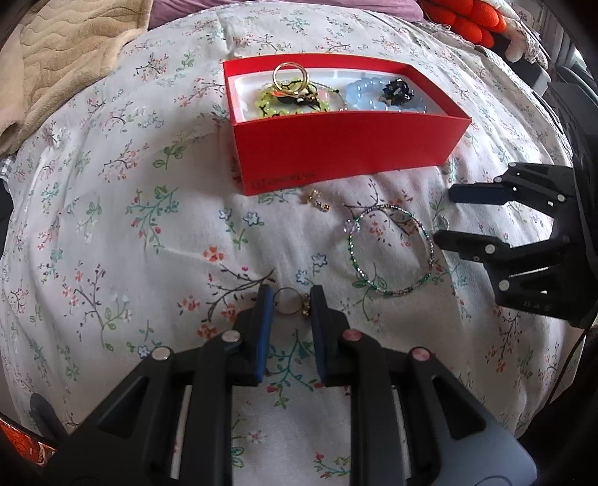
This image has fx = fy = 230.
**Question:** How far is the spot at x=287, y=231 from me, looking through this camera? Give it in mm. Digits only.
**Answer:** 138

**Question:** Report the depth value at the spot at x=245, y=194. Give it in mm. Digits only.
**Answer:** 145

**Question:** Report the depth value at the spot at x=471, y=126. Give it in mm. Digits only.
**Answer:** 198

**Question:** Work out how far the spot at x=435, y=200 is from the camera's viewpoint. Give it in mm. Digits only.
**Answer:** 152

**Question:** Which object lies further away from the lens, the spot at x=446, y=298 or the spot at x=130, y=133?
**Answer:** spot at x=130, y=133

**Question:** Report the depth value at the spot at x=379, y=68. Give it in mm. Digits only.
**Answer:** 162

